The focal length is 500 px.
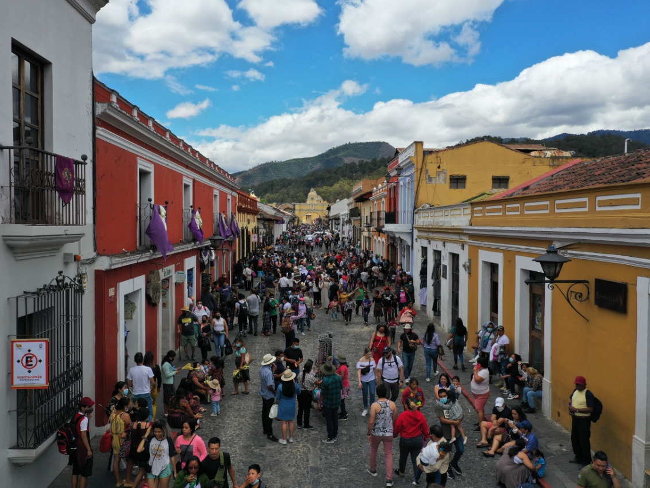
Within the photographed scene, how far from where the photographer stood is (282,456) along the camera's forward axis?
26.2 ft

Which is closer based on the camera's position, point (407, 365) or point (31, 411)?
point (31, 411)

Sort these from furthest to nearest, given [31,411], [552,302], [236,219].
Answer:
[236,219]
[552,302]
[31,411]

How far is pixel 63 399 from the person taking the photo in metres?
6.92

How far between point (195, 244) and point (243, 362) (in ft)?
21.9

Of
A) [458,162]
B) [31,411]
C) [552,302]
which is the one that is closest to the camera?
[31,411]

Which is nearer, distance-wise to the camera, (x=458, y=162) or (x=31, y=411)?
(x=31, y=411)

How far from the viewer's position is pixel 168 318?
528 inches

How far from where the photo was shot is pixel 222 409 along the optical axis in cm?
999

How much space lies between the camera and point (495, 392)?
10.7 metres

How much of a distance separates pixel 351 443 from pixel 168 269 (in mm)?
7185

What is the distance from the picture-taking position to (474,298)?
45.4ft

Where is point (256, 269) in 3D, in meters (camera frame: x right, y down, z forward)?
(-3.60, 1.33, 26.60)

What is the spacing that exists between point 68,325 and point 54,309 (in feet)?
0.98

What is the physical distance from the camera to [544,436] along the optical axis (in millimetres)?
8386

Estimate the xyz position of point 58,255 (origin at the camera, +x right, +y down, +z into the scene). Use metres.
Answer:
(-3.79, 0.16, 7.10)

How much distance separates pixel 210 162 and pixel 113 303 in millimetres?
12044

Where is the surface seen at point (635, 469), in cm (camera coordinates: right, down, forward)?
(401, 292, 653)

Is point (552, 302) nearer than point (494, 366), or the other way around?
point (552, 302)

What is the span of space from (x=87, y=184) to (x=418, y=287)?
52.4ft

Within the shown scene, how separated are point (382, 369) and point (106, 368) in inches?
193

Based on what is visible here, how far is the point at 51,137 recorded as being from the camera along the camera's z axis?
22.8ft

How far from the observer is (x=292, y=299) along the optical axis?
15.7 metres
